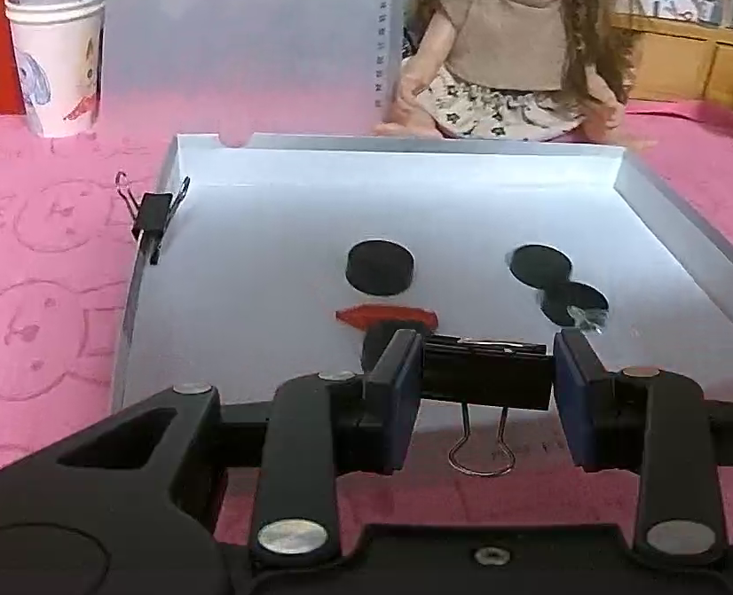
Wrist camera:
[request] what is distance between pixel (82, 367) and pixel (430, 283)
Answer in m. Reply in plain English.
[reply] The real-world distance between pixel (82, 367) and pixel (430, 283) is approximately 0.173 metres.
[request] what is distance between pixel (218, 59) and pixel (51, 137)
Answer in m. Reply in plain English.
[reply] The real-world distance between pixel (218, 59) and pixel (51, 137) is approximately 0.137 metres.
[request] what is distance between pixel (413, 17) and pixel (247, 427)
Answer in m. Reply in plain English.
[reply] The real-world distance between pixel (413, 17) and pixel (247, 427) is approximately 0.452 metres.
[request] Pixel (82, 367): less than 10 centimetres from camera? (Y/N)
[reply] N
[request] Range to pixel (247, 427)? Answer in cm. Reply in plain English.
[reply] The camera is separated from pixel (247, 427) by 9.8 centimetres.
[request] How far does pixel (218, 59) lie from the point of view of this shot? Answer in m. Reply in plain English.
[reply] In camera coordinates, pixel (218, 59) has a depth of 0.440 metres.
